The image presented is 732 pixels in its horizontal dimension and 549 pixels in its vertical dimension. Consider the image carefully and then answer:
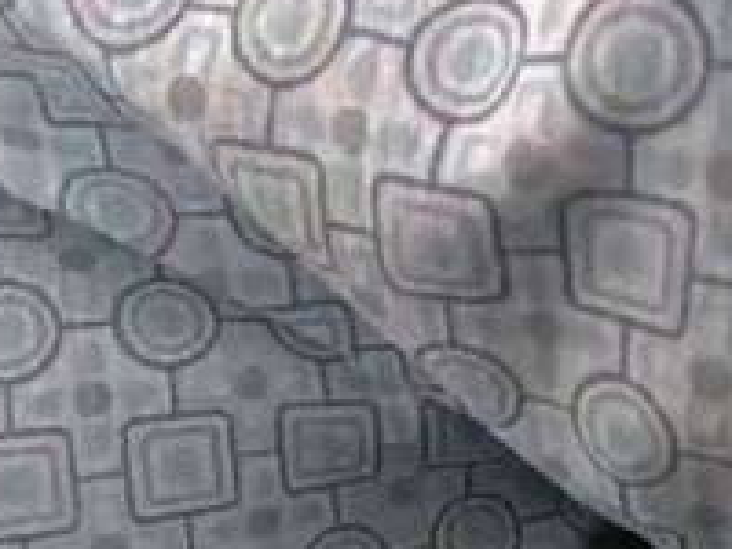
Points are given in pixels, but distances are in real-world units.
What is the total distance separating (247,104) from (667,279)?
0.097 ft

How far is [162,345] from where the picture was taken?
0.324 ft

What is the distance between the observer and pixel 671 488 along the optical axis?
71 mm

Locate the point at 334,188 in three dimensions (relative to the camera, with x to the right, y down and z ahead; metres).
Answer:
(-0.002, -0.005, 0.078)

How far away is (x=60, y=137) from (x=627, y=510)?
50mm

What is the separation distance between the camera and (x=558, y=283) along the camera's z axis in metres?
0.07

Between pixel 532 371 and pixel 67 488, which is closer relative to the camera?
pixel 532 371

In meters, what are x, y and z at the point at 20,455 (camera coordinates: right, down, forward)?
(-0.026, 0.014, 0.102)

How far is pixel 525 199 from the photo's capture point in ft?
0.24

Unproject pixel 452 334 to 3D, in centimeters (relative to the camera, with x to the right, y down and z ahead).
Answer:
(0.6, 0.4, 7.7)

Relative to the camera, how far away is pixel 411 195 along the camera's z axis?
7.5cm

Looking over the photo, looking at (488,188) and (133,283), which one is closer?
(488,188)

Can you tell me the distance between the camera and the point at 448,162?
0.07m

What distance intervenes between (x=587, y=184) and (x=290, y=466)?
0.122 ft

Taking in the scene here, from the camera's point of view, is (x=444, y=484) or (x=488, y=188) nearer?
(x=488, y=188)

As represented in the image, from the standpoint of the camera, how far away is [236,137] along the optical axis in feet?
0.27

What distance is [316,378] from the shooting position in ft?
0.31

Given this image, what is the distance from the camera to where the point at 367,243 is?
0.253ft

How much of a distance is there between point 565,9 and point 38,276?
0.168ft
